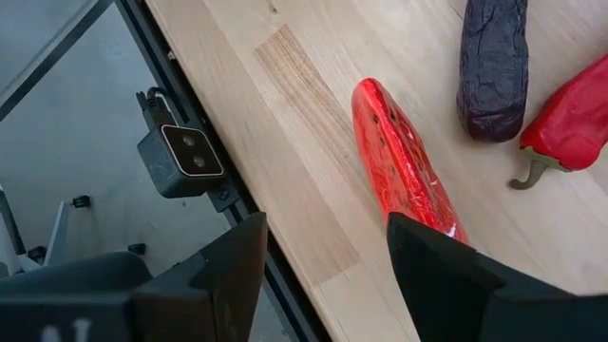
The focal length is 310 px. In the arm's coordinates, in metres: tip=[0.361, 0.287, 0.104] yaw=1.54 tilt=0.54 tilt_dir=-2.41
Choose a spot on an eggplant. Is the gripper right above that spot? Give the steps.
Eggplant: pixel (492, 88)
Spot straight below the gripper: (376, 203)
Error right in the picture: about 0.063 m
Error up in the picture: about 0.064 m
Picture right, in the arm's axes = (cos(yaw), sin(yaw)) = (cos(1.54), sin(1.54)) = (0.031, 1.000)
Picture up, in the arm's axes = (-sin(yaw), cos(yaw)) = (-1.000, 0.031)
Move = error right * picture right + error up * picture up = 0.063 * (0.031, 1.000) + 0.064 * (-1.000, 0.031) = (-0.062, 0.065) m
New position = tip + move = (0.361, 0.287) + (-0.062, 0.065) = (0.299, 0.352) m
Length of the move = sqrt((-0.062)^2 + 0.065^2) = 0.090 m
Lined up (within 0.02 m)? 0.090 >= 0.02, so no
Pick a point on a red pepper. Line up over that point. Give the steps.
Red pepper: pixel (564, 137)
Spot straight below the gripper: (376, 203)
Error right in the picture: about 0.096 m
Error up in the picture: about 0.037 m
Picture right, in the arm's axes = (cos(yaw), sin(yaw)) = (cos(1.54), sin(1.54)) = (0.031, 1.000)
Picture up, in the arm's axes = (-sin(yaw), cos(yaw)) = (-1.000, 0.031)
Move = error right * picture right + error up * picture up = 0.096 * (0.031, 1.000) + 0.037 * (-1.000, 0.031) = (-0.034, 0.097) m
New position = tip + move = (0.361, 0.287) + (-0.034, 0.097) = (0.327, 0.384) m
Length of the move = sqrt((-0.034)^2 + 0.097^2) = 0.103 m
Already lined up (within 0.02 m)? 0.103 >= 0.02, so no
